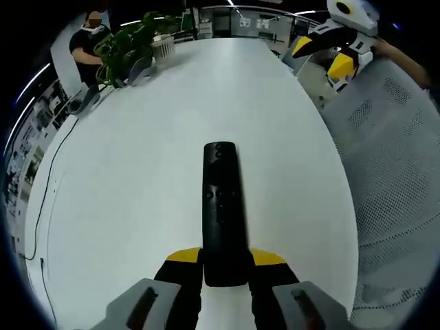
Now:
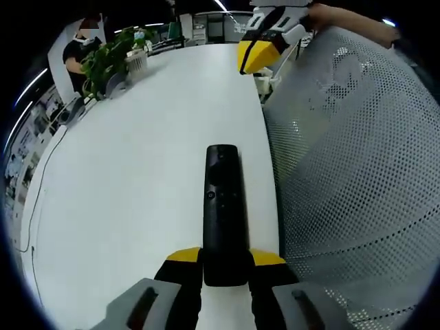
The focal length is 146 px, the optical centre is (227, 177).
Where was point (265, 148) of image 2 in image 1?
[337, 157]
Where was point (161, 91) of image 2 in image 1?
[205, 81]
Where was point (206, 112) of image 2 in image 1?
[276, 112]
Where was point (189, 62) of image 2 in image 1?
[219, 54]
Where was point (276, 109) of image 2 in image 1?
[337, 119]
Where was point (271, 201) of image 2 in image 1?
[351, 203]
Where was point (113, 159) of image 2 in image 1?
[170, 156]
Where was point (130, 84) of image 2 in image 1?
[155, 71]
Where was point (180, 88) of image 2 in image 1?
[228, 80]
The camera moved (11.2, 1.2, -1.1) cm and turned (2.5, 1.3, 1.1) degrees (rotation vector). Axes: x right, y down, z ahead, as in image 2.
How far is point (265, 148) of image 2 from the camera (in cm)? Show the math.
Same point in image 1: (337, 157)
Lens distortion: too large to triangulate
Depth by eye ≈ 18.9 cm
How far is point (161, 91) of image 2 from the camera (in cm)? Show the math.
Same point in image 1: (205, 81)
Lens distortion: too large to triangulate
Depth by eye ≈ 30.5 cm
